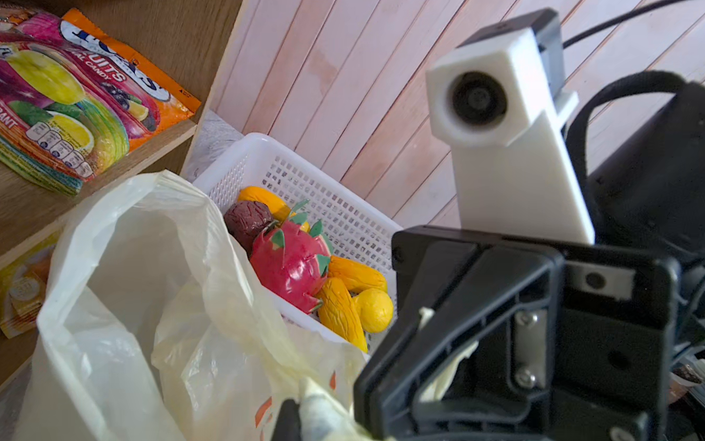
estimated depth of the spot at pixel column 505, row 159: 15.0 cm
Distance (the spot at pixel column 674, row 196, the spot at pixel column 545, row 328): 9.6 cm
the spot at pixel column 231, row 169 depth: 44.4 cm
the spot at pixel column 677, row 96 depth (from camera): 19.4 cm
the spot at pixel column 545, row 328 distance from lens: 13.8 cm
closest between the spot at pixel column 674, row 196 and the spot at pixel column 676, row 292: The spot at pixel column 676, row 292
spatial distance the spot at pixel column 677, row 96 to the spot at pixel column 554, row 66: 9.7 cm
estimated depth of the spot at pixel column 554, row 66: 14.0 cm
